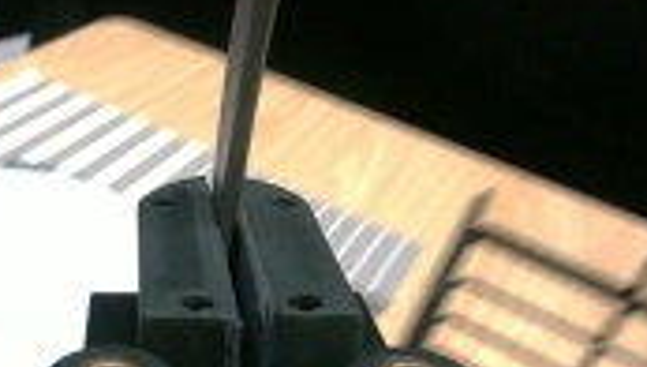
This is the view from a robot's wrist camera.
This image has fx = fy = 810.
What's the camera depth reading for the spot at pixel x=13, y=271? In centimetres, please. Digits only. 37.9
depth from camera for the spot at pixel x=76, y=271
In centimetres, please. Digits only. 39.0
Which one is closer up, the spot at pixel x=323, y=132 or the spot at pixel x=372, y=84? spot at pixel x=323, y=132
Tell me the distance between the camera and the spot at pixel x=491, y=278. In centimetres, please. Digits only. 49.4
Give me the depth of the spot at pixel x=446, y=102. In centimetres, please. Digits only. 139.8
Depth to the spot at pixel x=611, y=1, please. In centimetres, please. Digits only. 125.9
